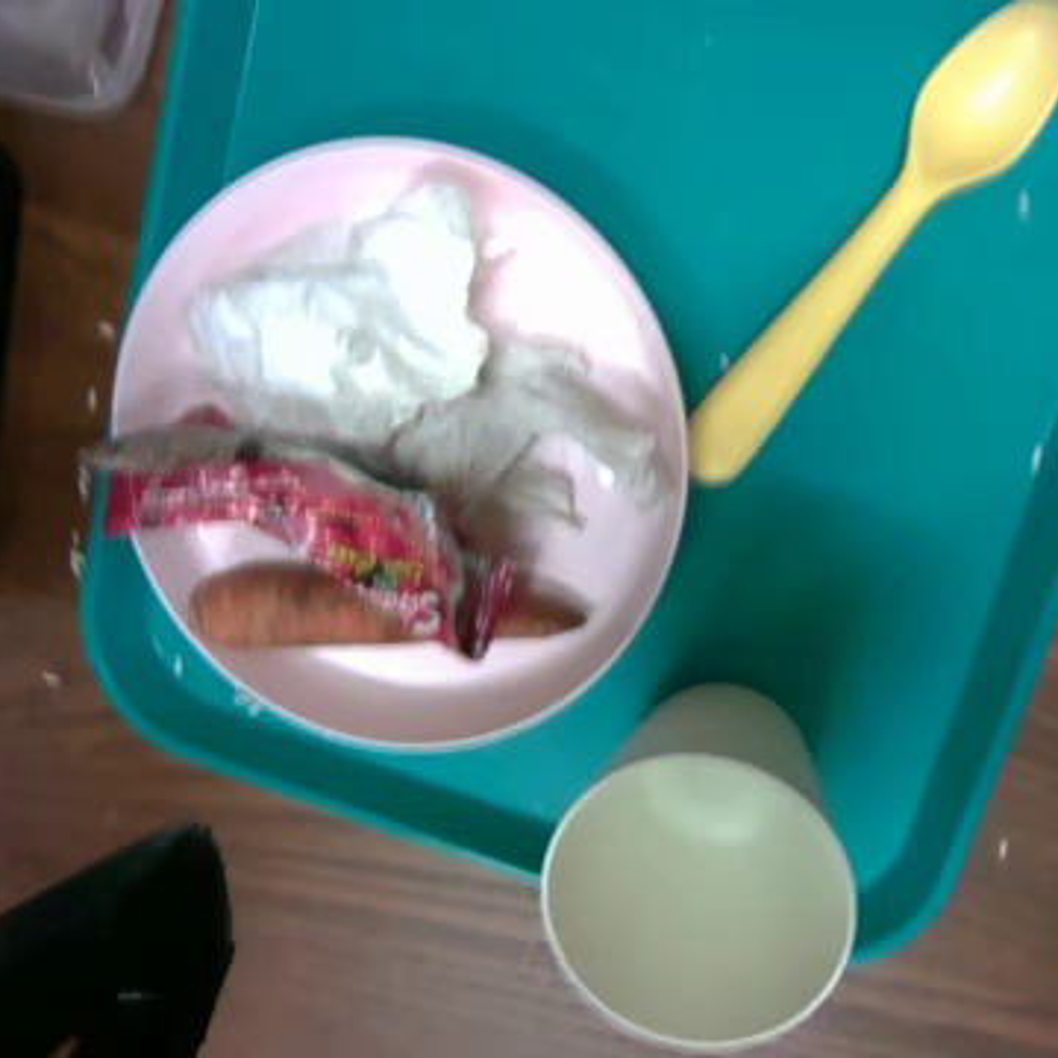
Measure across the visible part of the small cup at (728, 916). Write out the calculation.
True span ~ 7.4 cm
Endpoints: (560, 832), (839, 972)
Apparent span = sqrt((839 - 560)**2 + (972 - 832)**2) = 312 px
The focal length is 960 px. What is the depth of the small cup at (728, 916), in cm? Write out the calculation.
Distance = focal length * true span / apparent span = 960 * 7.4 / 312 = 22.8 cm
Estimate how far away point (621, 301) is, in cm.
28.2
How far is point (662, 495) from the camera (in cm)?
28.7
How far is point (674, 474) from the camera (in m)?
0.281
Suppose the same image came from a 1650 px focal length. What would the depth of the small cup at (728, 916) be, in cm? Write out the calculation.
Distance = focal length * true span / apparent span = 1650 * 7.4 / 312 = 39.1 cm
